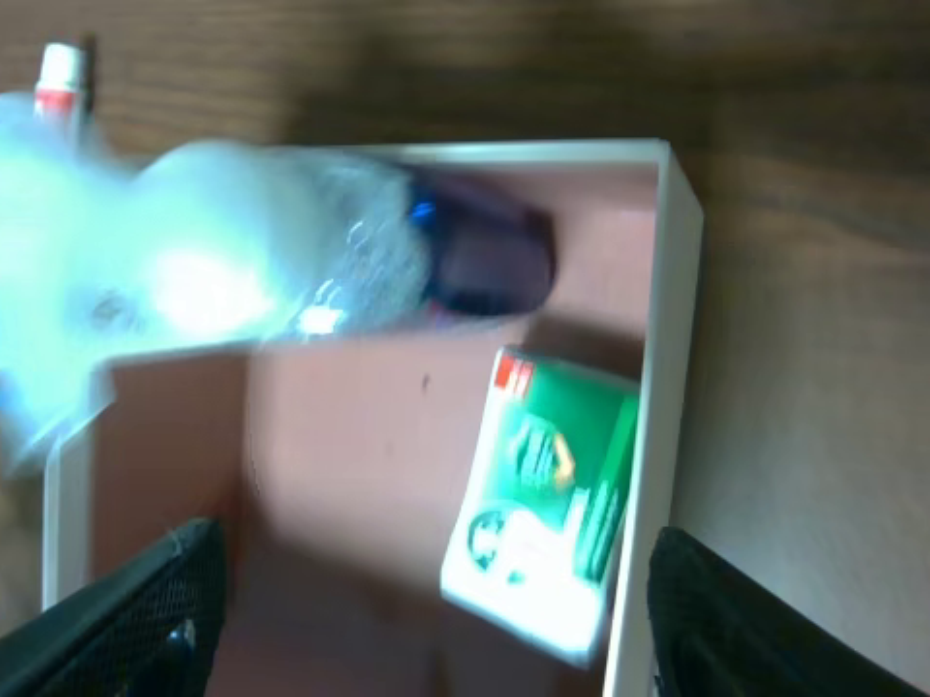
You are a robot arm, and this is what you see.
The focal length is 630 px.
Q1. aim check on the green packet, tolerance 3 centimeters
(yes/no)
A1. No

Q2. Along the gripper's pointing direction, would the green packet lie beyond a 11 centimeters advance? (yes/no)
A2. No

